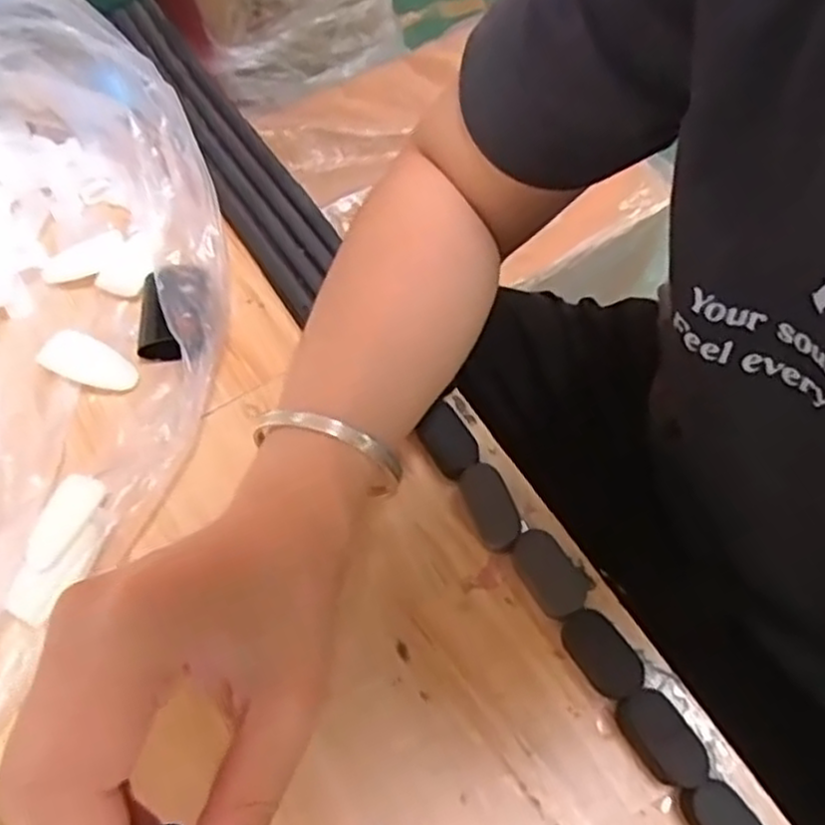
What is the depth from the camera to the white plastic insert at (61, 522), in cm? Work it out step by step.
Opposite edges: (92, 476), (28, 566)
Real span across the line of sight ≈ 4.8 cm
Span in pixels = √((92 - 28)² + (566 - 476)²) = 110 px
Focal length ≈ 740 px
Depth = focal length × real span / span in pixels = 740 × 4.8 / 110 = 32.3 cm
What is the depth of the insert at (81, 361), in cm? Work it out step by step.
Opposite edges: (46, 341), (136, 386)
Real span across the line of sight ≈ 4.9 cm
Span in pixels = √((136 - 46)² + (386 - 341)²) = 101 px
Depth = focal length × real span / span in pixels = 740 × 4.9 / 101 = 35.9 cm
